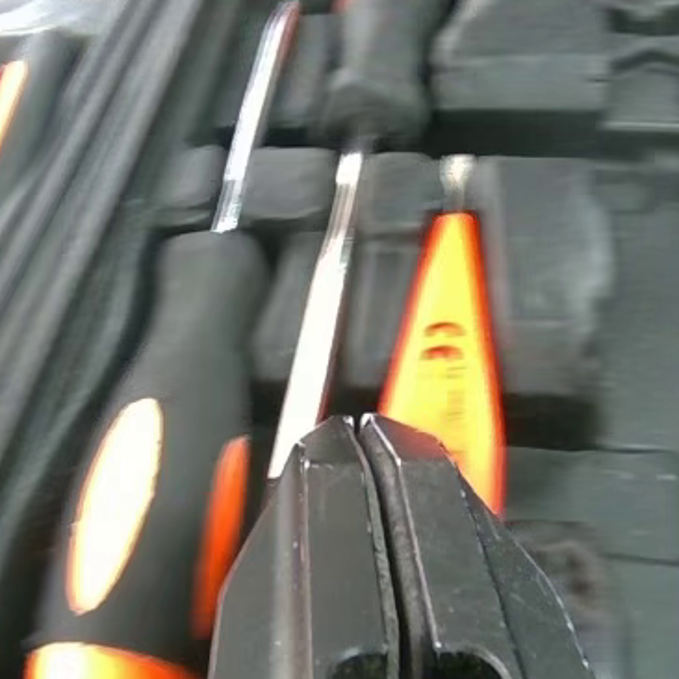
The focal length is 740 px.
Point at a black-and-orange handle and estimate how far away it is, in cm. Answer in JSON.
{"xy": [153, 531], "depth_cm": 9.5}
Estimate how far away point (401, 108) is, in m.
0.147
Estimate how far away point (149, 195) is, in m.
0.137
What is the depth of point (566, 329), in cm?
11.4
